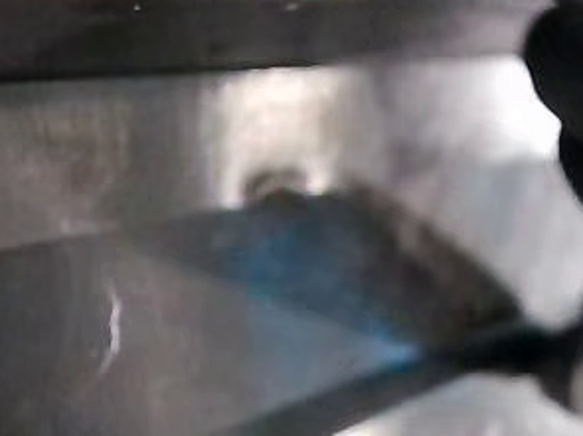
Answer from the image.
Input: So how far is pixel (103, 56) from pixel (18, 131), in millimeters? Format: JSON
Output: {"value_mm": 12}
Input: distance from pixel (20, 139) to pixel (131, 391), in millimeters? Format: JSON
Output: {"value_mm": 32}
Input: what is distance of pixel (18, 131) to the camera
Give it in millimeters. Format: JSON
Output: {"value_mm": 65}
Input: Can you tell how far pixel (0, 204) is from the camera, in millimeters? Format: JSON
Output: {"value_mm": 65}
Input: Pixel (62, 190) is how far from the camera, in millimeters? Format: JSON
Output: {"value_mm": 67}
